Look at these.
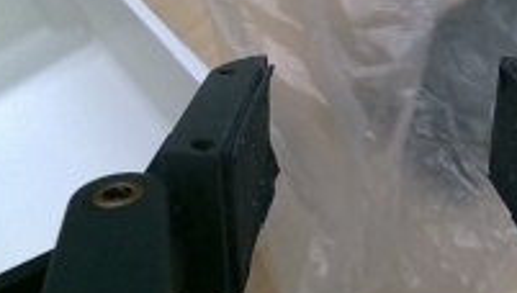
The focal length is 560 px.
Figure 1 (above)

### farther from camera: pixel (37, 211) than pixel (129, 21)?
Yes.

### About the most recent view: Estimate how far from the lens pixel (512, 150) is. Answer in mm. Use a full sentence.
The z-distance from the camera to pixel (512, 150) is 93 millimeters.

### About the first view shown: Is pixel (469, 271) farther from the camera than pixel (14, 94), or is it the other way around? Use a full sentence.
Seen from the camera, of pixel (469, 271) and pixel (14, 94) the further one is pixel (14, 94).

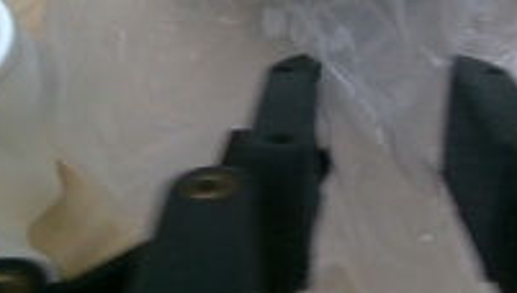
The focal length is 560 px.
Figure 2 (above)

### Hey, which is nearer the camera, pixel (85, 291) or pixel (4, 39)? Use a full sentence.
Out of pixel (85, 291) and pixel (4, 39), closest to the camera is pixel (85, 291).

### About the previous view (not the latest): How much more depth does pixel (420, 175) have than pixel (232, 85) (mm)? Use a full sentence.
Relative to the camera, pixel (420, 175) is deeper than pixel (232, 85) by 110 millimeters.

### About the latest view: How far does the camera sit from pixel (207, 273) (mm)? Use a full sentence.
Pixel (207, 273) appears at a camera distance of 61 millimeters.

